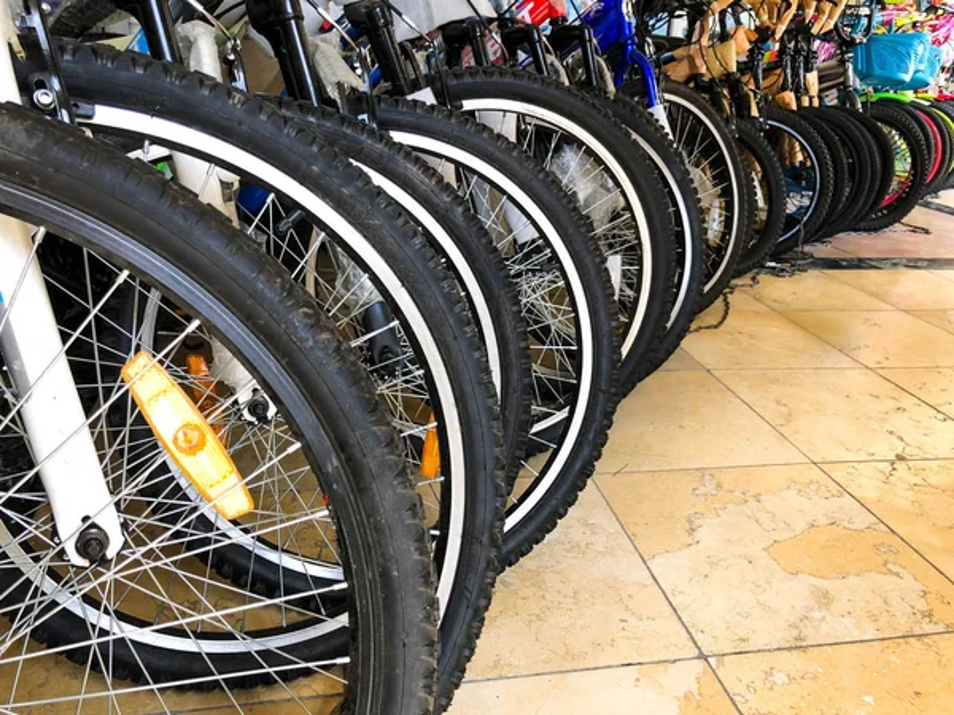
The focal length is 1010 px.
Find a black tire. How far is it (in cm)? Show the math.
Location: (387, 250)
Endpoints: (110, 50), (496, 569)
Span in the image = sqrt((496 - 110)**2 + (569 - 50)**2) = 647 px
True span ~ 54.4 cm
Distance from the camera = focal length * true span / span in the image = 1010 * 54.4 / 647 = 84.9 cm
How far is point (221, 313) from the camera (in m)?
0.726
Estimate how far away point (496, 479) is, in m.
0.916
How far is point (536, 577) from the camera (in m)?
1.220
